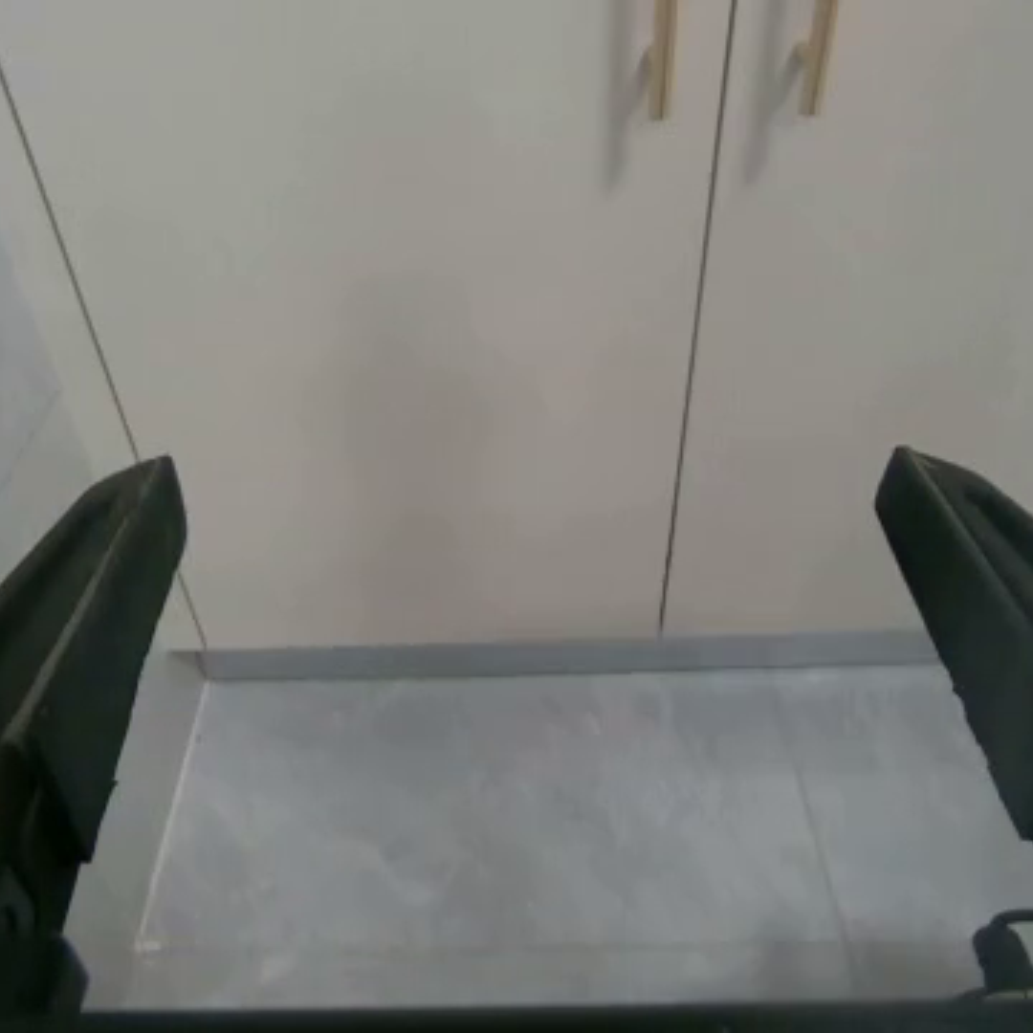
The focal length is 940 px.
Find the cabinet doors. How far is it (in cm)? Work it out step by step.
Location: (411, 317)
Edge pixels: (96, 322), (692, 322)
Span in pixels = 692 - 96 = 596 px
Physical span ≈ 39.8 cm
Depth = focal length * physical span / span in pixels = 940 * 39.8 / 596 = 62.8 cm
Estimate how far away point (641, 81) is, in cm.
52.3
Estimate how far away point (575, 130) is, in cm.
54.0
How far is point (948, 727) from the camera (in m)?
0.874
